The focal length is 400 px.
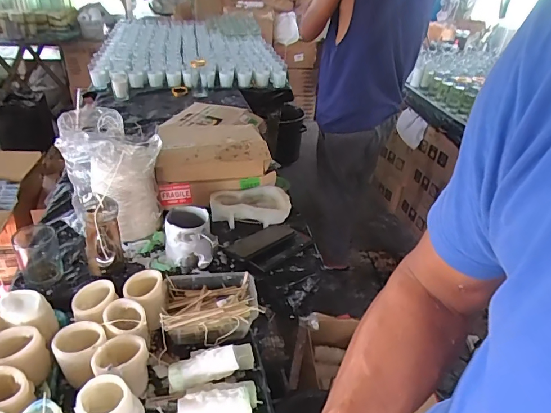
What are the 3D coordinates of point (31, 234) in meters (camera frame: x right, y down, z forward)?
(-0.452, 0.053, 0.716)

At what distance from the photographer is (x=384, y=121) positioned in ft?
4.784

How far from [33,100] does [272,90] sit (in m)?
1.529

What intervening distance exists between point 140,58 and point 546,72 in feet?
5.747

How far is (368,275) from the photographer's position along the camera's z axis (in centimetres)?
192.4

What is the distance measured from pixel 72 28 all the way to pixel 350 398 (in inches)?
107.98

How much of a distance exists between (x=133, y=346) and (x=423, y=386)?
41.6cm

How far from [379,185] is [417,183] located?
25.5cm

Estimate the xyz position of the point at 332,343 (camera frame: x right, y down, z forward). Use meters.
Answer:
(0.202, 0.486, 1.439)

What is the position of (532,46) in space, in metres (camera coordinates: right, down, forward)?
(0.144, -0.090, 0.235)

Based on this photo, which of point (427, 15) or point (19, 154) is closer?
point (427, 15)

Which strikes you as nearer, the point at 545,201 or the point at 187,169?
the point at 545,201

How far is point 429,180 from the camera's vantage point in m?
2.014

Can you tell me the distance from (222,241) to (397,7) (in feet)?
3.410

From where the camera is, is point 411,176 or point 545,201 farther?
point 411,176

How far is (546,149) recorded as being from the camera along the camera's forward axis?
0.737ft

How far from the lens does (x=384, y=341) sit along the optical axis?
386mm

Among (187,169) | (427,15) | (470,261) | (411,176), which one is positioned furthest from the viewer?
(411,176)

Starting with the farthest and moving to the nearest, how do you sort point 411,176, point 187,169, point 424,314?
point 411,176, point 187,169, point 424,314

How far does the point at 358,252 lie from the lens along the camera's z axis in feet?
6.461

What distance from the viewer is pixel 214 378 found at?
1.968 ft

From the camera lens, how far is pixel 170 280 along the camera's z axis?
713 millimetres

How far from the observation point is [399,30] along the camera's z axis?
1.410 metres
